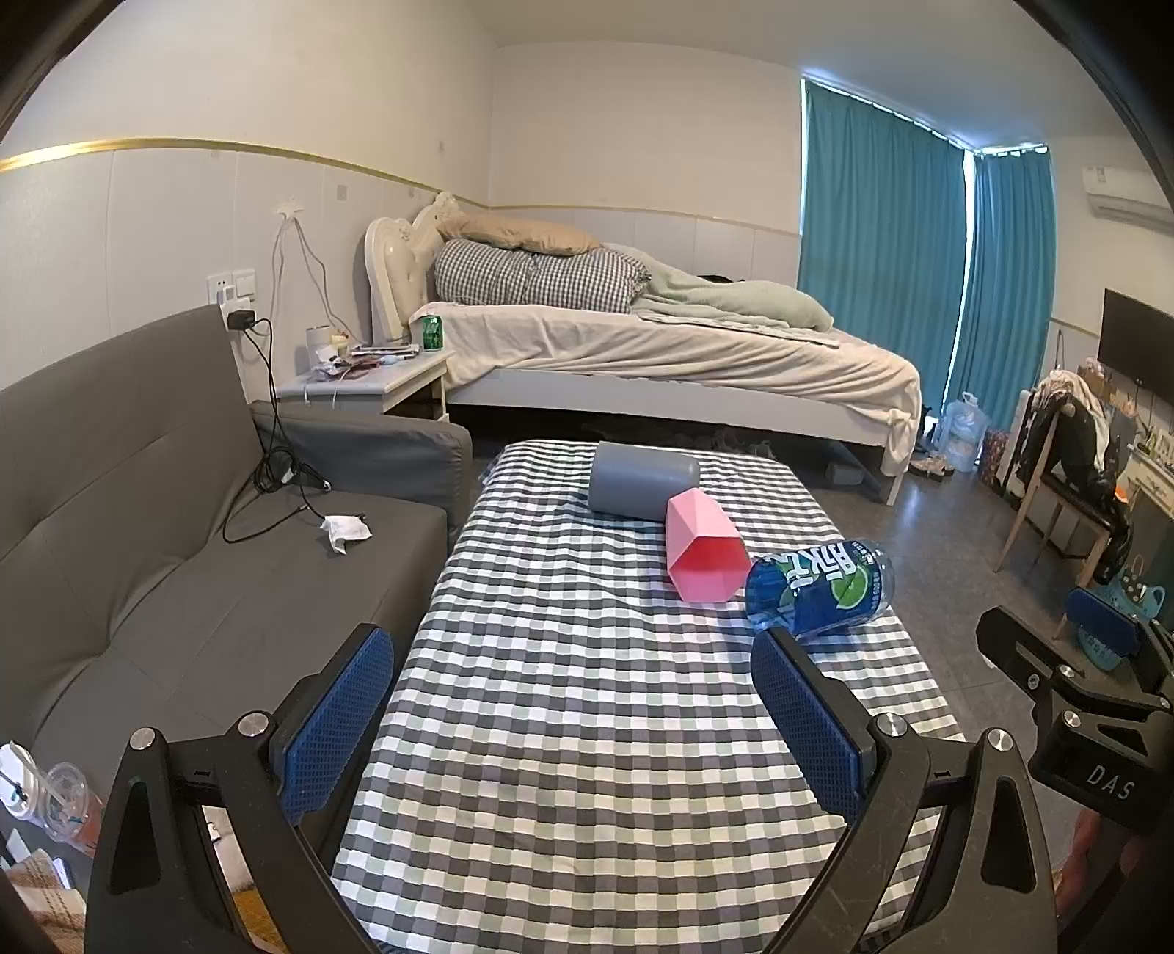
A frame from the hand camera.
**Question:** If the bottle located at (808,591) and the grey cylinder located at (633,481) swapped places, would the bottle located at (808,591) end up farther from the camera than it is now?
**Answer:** yes

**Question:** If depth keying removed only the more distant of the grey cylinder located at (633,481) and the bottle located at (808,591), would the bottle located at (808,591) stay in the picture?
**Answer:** yes

